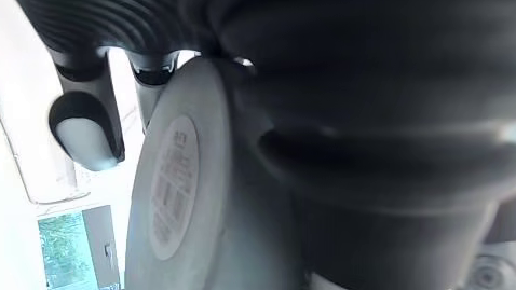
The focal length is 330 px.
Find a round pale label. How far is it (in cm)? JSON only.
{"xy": [176, 170], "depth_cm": 8.9}
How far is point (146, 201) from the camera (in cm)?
11.1
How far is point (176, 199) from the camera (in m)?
0.087
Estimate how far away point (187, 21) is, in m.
0.070
